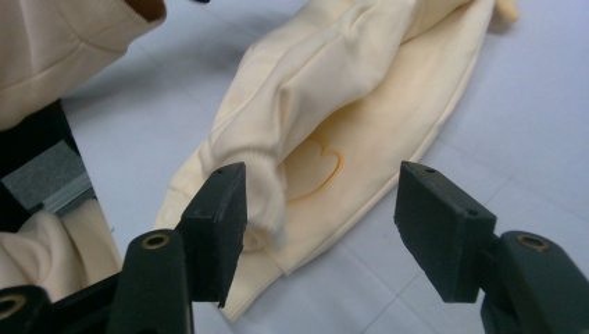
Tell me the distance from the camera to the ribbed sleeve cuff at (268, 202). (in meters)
~0.140 m
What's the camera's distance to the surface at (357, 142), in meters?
~0.197 m
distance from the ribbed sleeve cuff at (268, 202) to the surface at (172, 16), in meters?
~0.367 m
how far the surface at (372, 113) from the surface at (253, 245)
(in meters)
~0.118 m
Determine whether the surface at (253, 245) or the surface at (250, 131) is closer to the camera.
the surface at (250, 131)
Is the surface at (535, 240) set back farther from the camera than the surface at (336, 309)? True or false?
false
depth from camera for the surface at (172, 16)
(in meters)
~0.397 m
